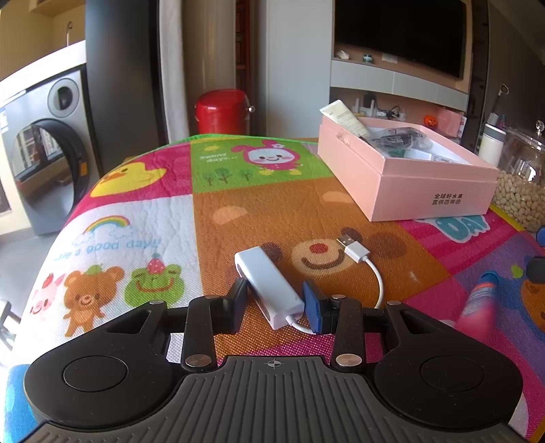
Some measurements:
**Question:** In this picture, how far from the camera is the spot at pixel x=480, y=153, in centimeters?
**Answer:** 47.7 centimeters.

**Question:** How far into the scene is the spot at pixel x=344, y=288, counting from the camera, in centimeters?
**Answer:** 17.3 centimeters.

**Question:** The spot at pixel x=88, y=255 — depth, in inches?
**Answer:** 7.2 inches.

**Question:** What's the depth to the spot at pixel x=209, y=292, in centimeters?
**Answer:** 16.8 centimeters.

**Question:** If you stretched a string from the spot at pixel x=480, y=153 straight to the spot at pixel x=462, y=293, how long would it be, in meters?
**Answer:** 0.551 meters.

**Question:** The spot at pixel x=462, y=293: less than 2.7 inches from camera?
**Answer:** No.

